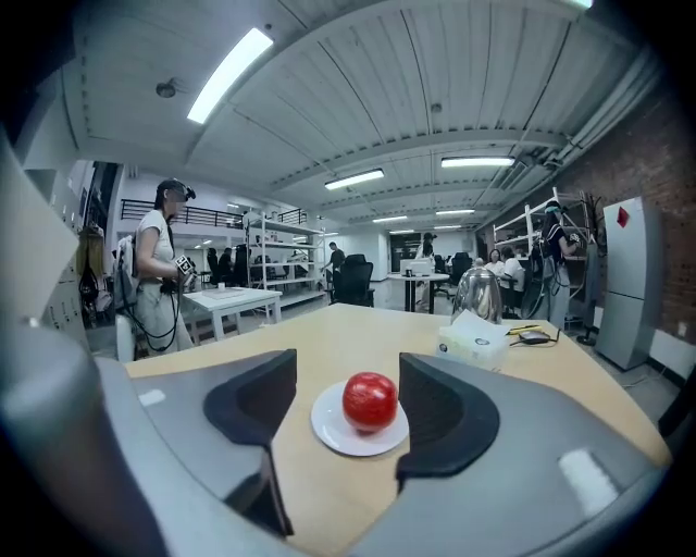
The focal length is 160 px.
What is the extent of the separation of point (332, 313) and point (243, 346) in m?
0.409

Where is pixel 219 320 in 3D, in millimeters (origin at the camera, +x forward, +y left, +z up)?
(824, 781, -283)

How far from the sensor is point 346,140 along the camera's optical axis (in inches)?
82.96

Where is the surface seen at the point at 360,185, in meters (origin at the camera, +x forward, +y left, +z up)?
(3.679, -0.295, 2.130)

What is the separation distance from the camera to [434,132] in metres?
1.770

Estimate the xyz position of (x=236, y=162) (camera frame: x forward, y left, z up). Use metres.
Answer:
(2.288, 2.017, 2.006)

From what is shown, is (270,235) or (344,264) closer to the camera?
(344,264)

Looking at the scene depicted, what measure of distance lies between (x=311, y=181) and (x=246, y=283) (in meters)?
2.718

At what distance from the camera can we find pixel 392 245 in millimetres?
5345

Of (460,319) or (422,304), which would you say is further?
(422,304)

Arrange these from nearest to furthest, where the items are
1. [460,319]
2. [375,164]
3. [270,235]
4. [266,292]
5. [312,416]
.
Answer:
[312,416], [460,319], [266,292], [375,164], [270,235]

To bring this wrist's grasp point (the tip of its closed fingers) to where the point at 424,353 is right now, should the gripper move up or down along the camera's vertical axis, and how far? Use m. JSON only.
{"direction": "down", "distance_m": 0.151}

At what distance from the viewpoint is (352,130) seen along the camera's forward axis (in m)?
1.875

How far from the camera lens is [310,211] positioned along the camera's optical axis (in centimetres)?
467.9

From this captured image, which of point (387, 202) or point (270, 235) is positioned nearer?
point (270, 235)

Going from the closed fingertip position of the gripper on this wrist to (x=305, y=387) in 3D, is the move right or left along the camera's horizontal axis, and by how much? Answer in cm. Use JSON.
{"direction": "left", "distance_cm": 7.7}

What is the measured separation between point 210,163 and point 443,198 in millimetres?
5583

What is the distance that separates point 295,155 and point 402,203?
134.41 inches

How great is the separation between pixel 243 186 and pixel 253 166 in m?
0.544

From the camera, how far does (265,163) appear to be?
2513 mm

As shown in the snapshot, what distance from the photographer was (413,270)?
2290 mm

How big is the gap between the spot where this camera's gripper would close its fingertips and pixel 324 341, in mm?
408

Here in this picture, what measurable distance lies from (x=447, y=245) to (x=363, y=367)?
215.65 inches

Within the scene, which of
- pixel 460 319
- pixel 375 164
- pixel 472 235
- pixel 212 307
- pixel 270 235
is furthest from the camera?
pixel 472 235

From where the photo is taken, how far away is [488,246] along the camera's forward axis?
3.907 m

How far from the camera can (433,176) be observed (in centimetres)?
308.4

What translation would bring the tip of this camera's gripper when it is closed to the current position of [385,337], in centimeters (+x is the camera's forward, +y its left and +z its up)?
(37.9, -12.3, -14.7)
